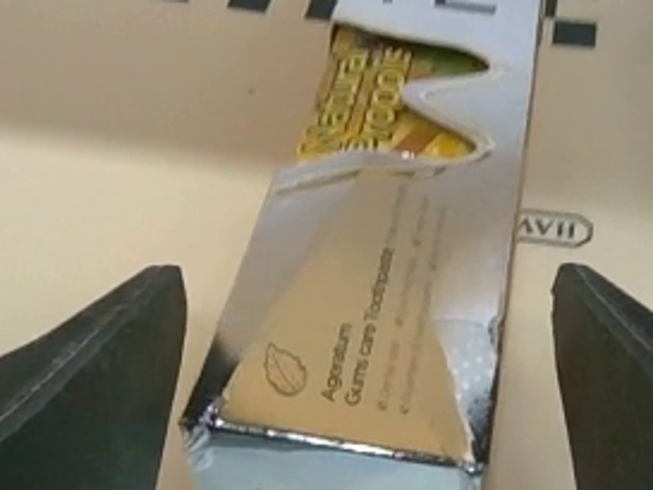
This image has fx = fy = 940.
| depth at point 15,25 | 10.9 in. |
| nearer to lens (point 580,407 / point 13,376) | Point 13,376. |
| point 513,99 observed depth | 7.4 in. |
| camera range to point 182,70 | 10.4 in. |
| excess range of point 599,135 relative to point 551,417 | 2.0 in. |
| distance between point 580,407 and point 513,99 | 3.2 in. |
